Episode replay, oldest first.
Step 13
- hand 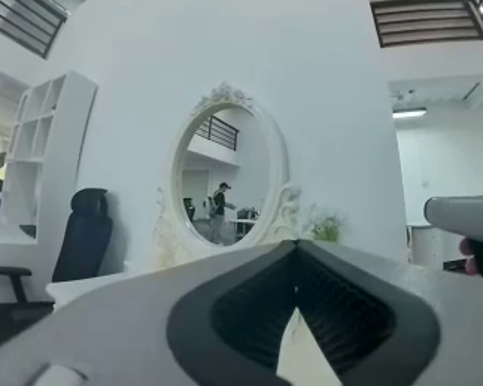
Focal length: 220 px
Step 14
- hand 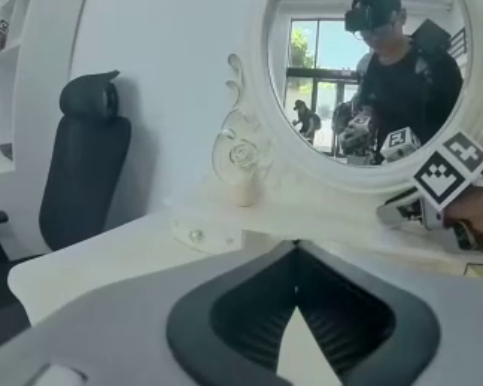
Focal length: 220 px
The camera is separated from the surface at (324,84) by 43 centimetres.
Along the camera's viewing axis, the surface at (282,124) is 46 centimetres out.
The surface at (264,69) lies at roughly 43 centimetres from the camera.
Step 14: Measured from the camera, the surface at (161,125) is 65 centimetres away.
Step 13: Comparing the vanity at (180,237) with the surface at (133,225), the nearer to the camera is the vanity at (180,237).
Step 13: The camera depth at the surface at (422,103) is 270 centimetres.
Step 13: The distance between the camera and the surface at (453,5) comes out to 148 centimetres.
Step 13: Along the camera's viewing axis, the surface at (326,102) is 77 centimetres out.
